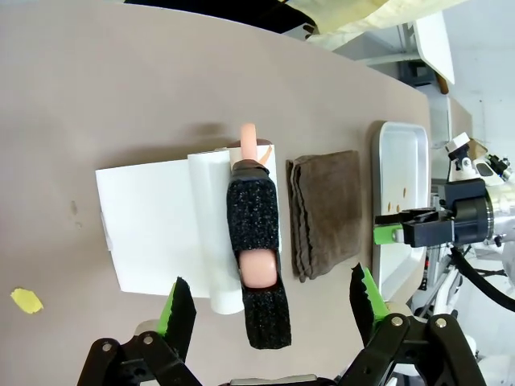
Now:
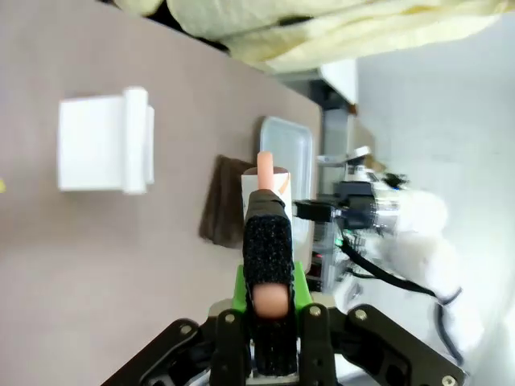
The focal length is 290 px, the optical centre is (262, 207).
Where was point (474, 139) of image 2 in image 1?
out of view
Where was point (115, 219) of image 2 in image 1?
[204, 306]
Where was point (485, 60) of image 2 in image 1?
out of view
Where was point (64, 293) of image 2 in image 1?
out of view
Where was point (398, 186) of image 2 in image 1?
[503, 173]
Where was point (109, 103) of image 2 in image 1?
[165, 173]
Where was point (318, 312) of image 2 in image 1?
on the gripper
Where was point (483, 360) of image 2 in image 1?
out of view
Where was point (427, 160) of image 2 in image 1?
out of view
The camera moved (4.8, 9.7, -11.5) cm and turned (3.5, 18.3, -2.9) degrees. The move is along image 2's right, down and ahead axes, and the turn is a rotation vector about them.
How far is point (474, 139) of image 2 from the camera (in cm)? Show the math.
In image 1: out of view, so can't triangulate
Depth by eye: about 277.3 cm
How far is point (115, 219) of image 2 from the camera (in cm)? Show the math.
In image 1: (204, 306)
Lens distortion: too large to triangulate
Depth by eye: about 35.8 cm
